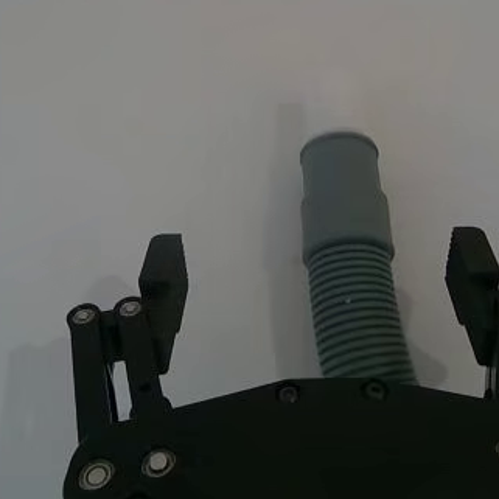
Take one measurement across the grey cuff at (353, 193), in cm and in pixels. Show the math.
Actual span ≈ 2.5 cm
Edge pixels: (301, 197), (383, 192)
Apparent span = √((383 - 301)² + (197 - 192)²) = 82 px
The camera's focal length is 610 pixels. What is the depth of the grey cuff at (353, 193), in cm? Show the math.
Distance = focal length × actual span / apparent span = 610 × 2.5 / 82 = 18.6 cm
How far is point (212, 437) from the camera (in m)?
0.102
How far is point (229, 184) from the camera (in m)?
0.219
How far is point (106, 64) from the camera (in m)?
0.254
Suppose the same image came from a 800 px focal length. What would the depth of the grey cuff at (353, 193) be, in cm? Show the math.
Distance = focal length × actual span / apparent span = 800 × 2.5 / 82 = 24.4 cm
